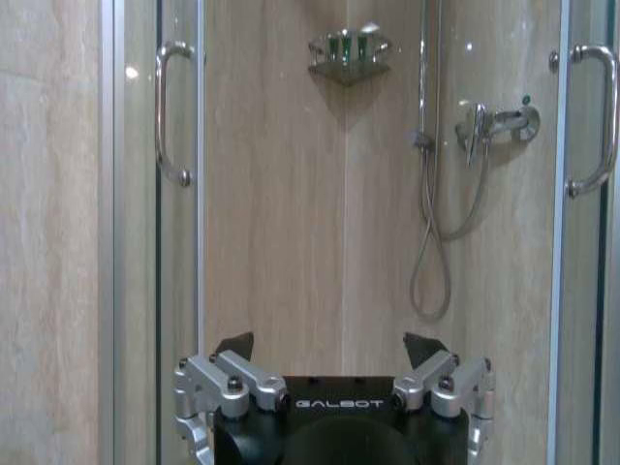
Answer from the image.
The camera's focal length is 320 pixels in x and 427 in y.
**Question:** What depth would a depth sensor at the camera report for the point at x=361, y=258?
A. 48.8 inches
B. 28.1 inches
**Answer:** A

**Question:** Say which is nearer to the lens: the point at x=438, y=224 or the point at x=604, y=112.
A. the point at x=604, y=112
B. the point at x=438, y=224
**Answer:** A

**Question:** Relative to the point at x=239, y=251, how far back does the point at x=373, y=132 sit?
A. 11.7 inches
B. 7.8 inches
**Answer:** B

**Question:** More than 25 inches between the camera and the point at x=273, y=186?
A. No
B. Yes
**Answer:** B

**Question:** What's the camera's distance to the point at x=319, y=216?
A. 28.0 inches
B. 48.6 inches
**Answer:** B

